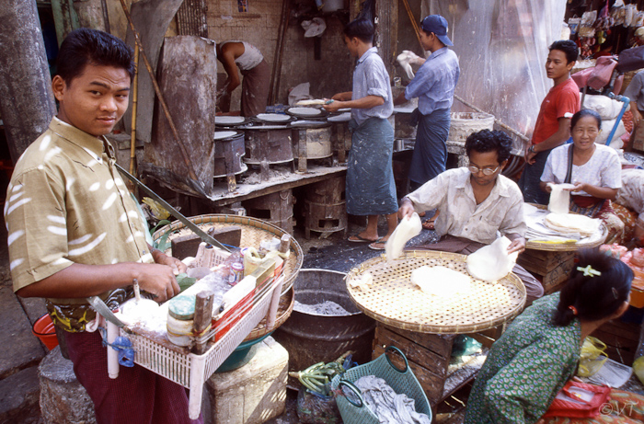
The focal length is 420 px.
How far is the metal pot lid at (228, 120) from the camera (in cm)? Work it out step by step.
Endpoints: (214, 121), (246, 121)
Physical size ≈ 34.4 cm
Size in pixels = 246 − 214 = 32 px
Depth = focal length × physical size ÷ size in pixels = 420 × 34.4 ÷ 32 = 451.5 cm
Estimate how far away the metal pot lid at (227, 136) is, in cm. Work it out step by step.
Endpoints: (213, 136), (238, 133)
Physical size ≈ 23.8 cm
Size in pixels = √((238 − 213)² + (136 − 133)²) = 25 px
Depth = focal length × physical size ÷ size in pixels = 420 × 23.8 ÷ 25 = 399.8 cm
